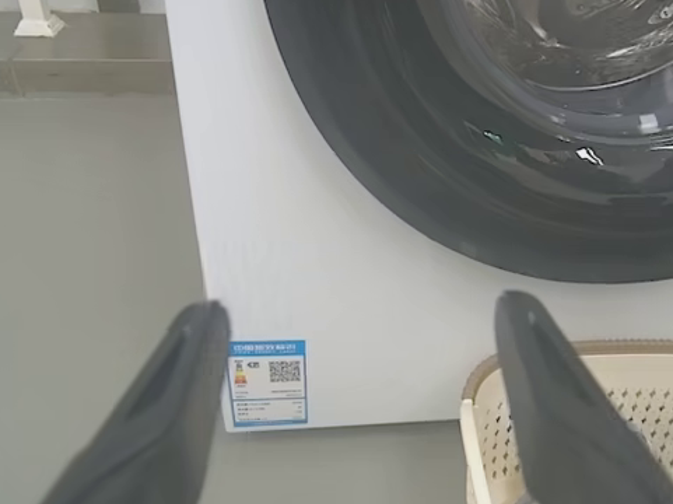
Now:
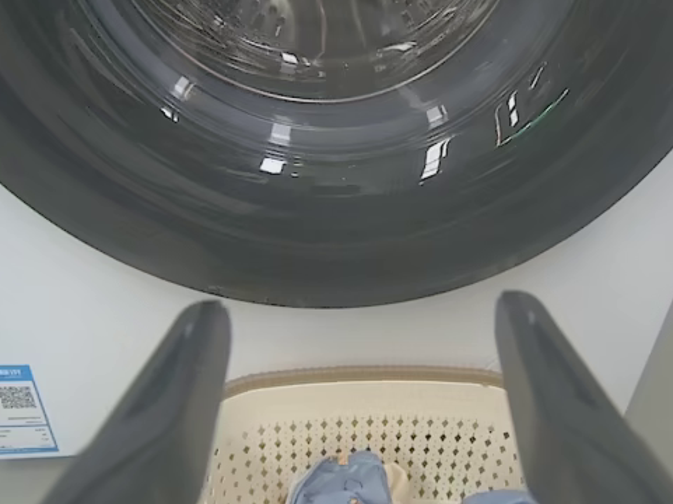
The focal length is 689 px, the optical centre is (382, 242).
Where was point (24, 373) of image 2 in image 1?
[298, 348]
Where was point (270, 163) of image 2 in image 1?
[582, 151]
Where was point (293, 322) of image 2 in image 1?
[561, 298]
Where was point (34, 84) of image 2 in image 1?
[399, 78]
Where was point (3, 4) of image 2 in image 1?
[387, 4]
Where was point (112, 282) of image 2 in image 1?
[403, 263]
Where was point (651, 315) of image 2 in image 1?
out of view
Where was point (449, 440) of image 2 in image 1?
out of view
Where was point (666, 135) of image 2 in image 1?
out of view
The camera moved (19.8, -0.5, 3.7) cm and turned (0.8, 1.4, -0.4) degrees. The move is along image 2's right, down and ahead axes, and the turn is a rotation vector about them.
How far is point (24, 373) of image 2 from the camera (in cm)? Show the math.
In image 1: (298, 348)
Lens distortion: small
Without the rotation = (298, 348) rotated by (-0.8, -1.4, 0.4) degrees = (280, 358)
Shift in x = 280 − 24 = 256 px
Pixels from centre = 280 − 382 = -102 px
Depth = (focal length × move right − pixels from centre × move ahead) ÷ shift = (689 × 19.8 − (-102) × 3.7) ÷ 256 = (13642.2 − (-377.4)) ÷ 256 = 14019.6 ÷ 256 = 54.8 cm
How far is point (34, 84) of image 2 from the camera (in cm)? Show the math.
In image 1: (399, 78)
Lens distortion: small
Without the rotation = (399, 78) rotated by (-0.8, -1.4, 0.4) degrees = (383, 88)
Shift in x = 383 − 34 = 349 px
Pixels from centre = 383 − 382 = 1 px
Depth = (focal length × move right − pixels from centre × move ahead) ÷ shift = (689 × 19.8 − 1 × 3.7) ÷ 349 = (13642.2 − 3.7) ÷ 349 = 13638.5 ÷ 349 = 39.1 cm
